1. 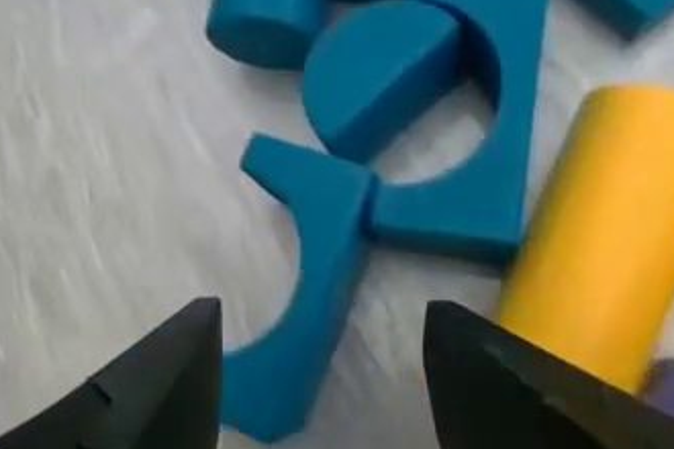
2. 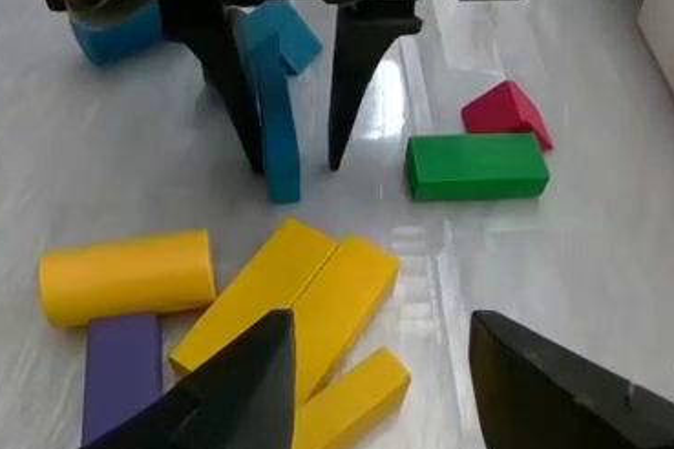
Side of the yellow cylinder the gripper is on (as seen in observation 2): right
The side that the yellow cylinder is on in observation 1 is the right.
